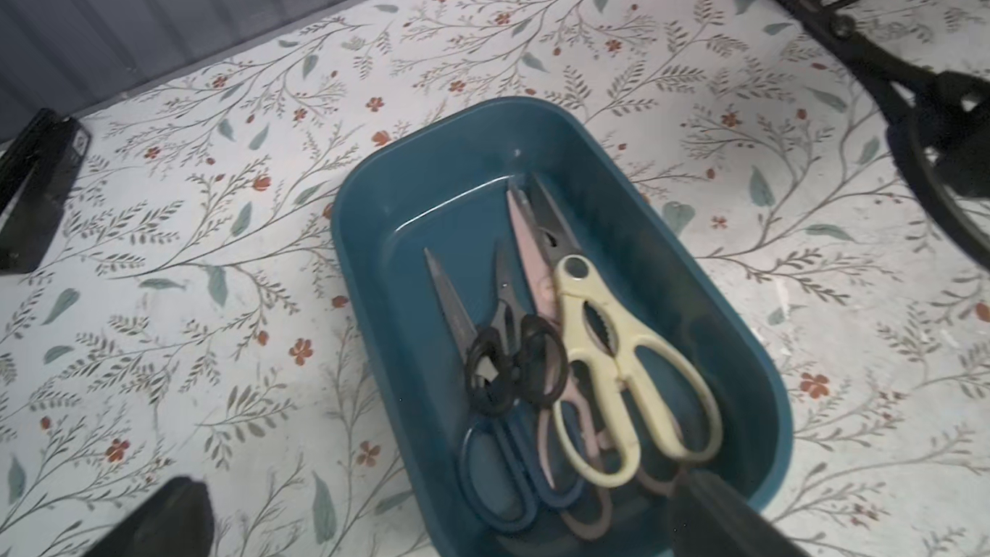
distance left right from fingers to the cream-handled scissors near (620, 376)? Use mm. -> 101 millimetres right.
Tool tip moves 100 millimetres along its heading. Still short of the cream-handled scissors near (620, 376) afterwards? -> Yep.
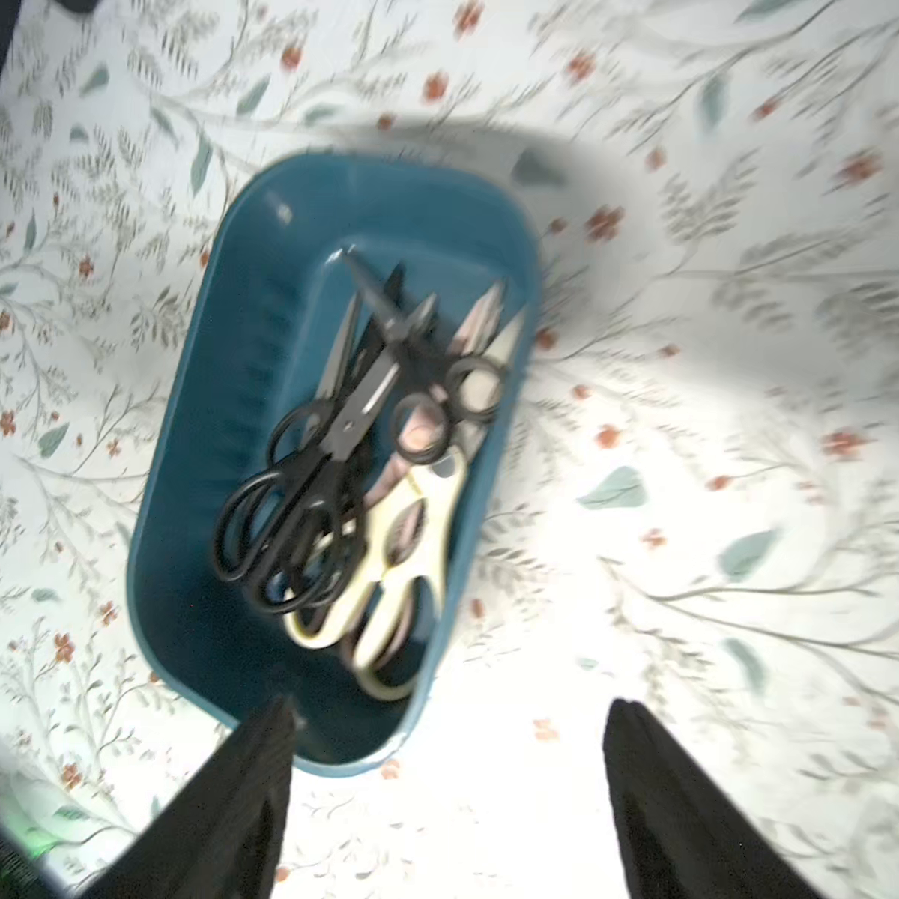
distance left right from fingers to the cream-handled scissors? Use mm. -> 15 millimetres left.
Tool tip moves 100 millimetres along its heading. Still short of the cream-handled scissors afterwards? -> Yep.
